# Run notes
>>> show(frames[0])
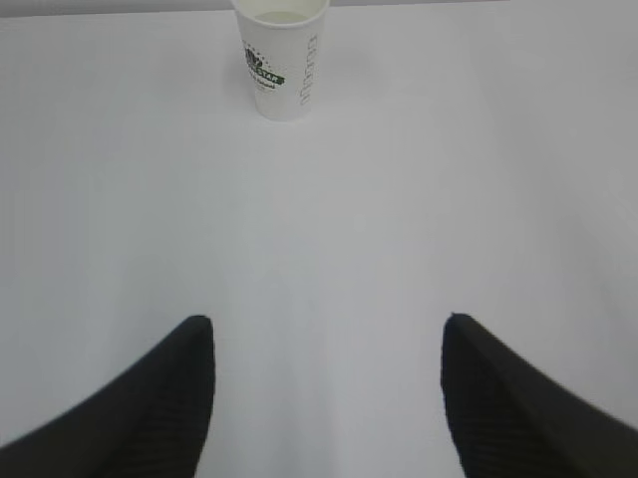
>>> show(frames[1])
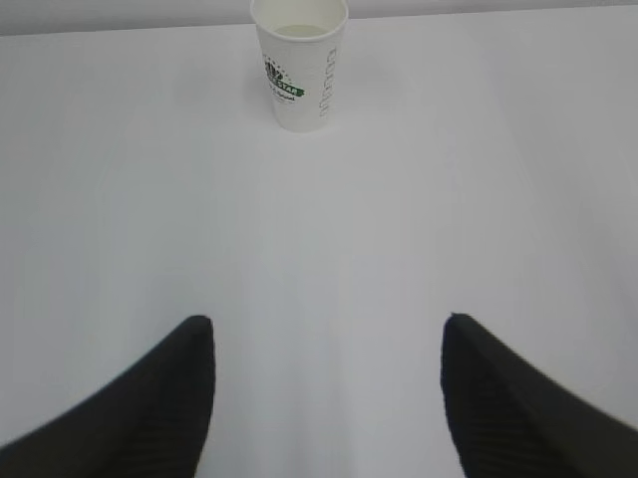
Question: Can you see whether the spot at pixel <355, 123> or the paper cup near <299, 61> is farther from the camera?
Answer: The spot at pixel <355, 123>

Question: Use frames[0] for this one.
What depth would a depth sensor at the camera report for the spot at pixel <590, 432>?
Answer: 7.2 cm

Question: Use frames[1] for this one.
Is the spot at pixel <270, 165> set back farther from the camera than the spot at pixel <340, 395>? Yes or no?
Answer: Yes

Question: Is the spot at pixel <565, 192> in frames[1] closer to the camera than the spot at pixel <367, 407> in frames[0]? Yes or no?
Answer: No

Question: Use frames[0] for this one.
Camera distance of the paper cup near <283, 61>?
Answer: 43.0 cm

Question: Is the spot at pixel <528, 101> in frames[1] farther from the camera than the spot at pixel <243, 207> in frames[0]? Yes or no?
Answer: Yes

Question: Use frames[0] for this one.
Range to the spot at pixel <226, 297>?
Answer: 38.1 cm

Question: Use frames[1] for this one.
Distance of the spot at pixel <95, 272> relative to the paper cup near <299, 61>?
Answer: 24.5 cm

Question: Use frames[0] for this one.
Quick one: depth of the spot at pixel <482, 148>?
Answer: 48.0 cm

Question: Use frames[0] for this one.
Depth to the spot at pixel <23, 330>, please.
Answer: 36.2 cm

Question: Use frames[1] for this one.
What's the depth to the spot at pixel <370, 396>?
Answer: 34.1 cm

